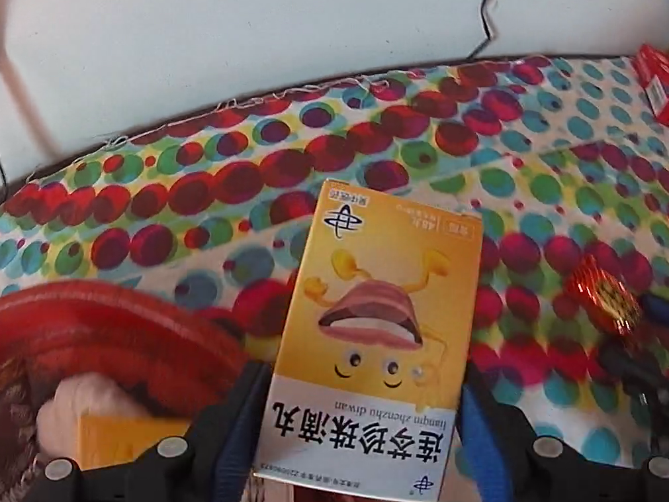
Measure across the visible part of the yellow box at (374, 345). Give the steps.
Physical span ≈ 4.9 cm
Opposite edges: (285, 326), (464, 364)
Span in the image = √((464 - 285)² + (364 - 326)²) = 183 px
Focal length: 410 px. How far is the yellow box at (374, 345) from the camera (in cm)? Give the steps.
Distance from the camera = focal length × physical span / span in the image = 410 × 4.9 / 183 = 11.0 cm
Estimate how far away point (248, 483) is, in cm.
13.5
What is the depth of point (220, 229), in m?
0.228
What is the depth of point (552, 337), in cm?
20.4
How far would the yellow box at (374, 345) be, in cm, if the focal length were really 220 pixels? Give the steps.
Distance from the camera = focal length × physical span / span in the image = 220 × 4.9 / 183 = 5.9 cm
